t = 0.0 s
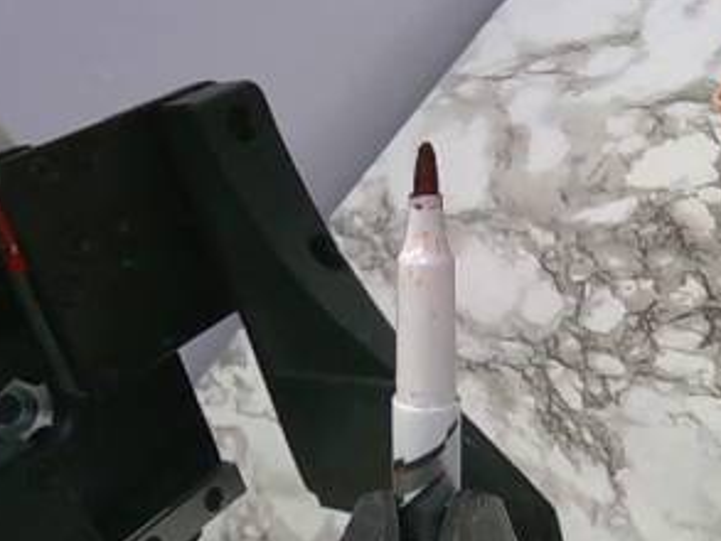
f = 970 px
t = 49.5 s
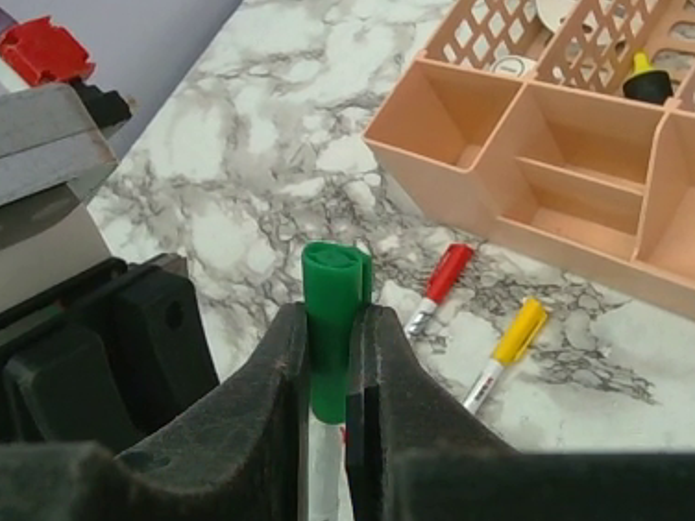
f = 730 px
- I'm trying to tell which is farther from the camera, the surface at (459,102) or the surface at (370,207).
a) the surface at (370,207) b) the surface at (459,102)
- a) the surface at (370,207)
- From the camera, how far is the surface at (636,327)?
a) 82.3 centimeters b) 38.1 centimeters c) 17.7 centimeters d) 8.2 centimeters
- b) 38.1 centimeters
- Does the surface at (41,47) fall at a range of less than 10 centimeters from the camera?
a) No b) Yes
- a) No
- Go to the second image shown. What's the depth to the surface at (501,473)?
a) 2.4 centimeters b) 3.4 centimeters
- b) 3.4 centimeters
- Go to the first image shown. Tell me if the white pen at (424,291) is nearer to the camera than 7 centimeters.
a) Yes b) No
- b) No
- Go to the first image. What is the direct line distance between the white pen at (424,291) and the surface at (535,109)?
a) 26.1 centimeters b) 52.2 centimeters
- b) 52.2 centimeters
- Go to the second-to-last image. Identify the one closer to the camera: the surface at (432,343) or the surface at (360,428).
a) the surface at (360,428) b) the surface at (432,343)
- b) the surface at (432,343)
